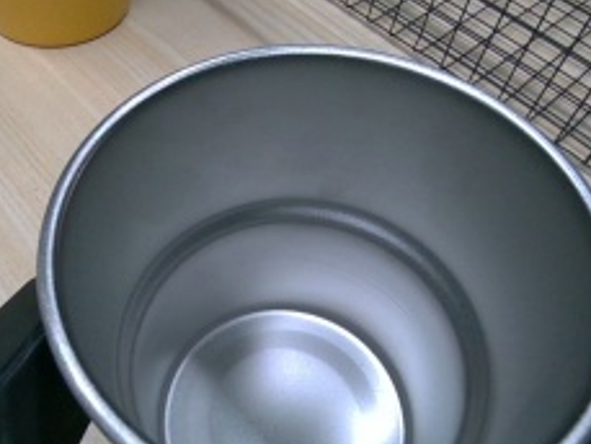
Give me the range from the camera to the steel tumbler located at 331,295. Use m.
About 0.133 m
Please verify whether the lens is less than 0.6 m from the point at 473,9.
Yep
please estimate depth for the point at 86,181
Use m.
About 0.077 m
Where along the depth axis is the point at 246,166, counting from the camera, in m?
About 0.104 m
Distance of the point at 414,107 relative to the steel tumbler located at 331,295, in m?
About 0.054 m
does the point at 114,158 sit further than 0.03 m away from the lens
Yep
